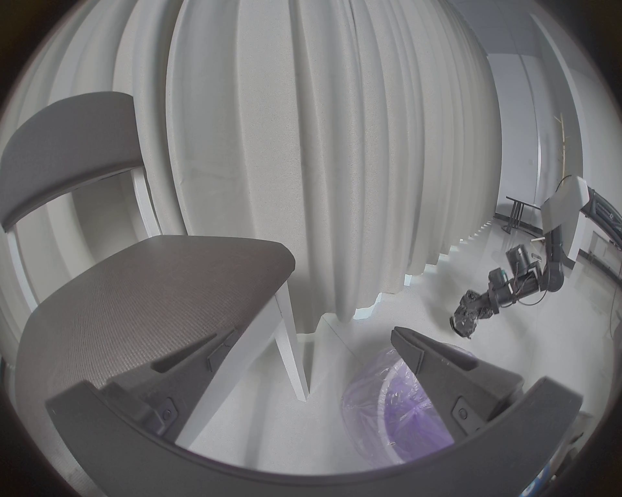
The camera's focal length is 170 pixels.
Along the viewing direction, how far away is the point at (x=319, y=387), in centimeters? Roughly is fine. 39 centimeters
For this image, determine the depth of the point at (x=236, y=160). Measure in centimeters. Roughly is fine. 33 centimeters
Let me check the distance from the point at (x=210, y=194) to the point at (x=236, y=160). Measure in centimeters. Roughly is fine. 10 centimeters
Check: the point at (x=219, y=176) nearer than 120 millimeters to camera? no
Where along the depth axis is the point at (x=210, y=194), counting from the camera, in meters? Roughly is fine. 0.30 meters
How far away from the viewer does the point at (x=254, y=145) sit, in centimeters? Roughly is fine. 33 centimeters
